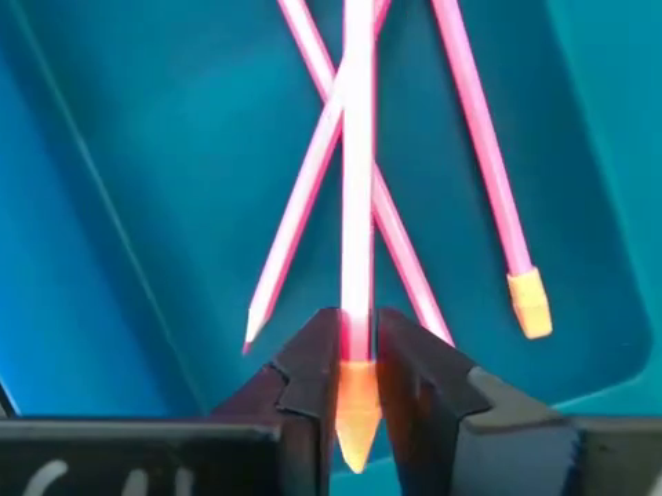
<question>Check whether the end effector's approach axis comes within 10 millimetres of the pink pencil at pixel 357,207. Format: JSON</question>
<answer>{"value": false}</answer>
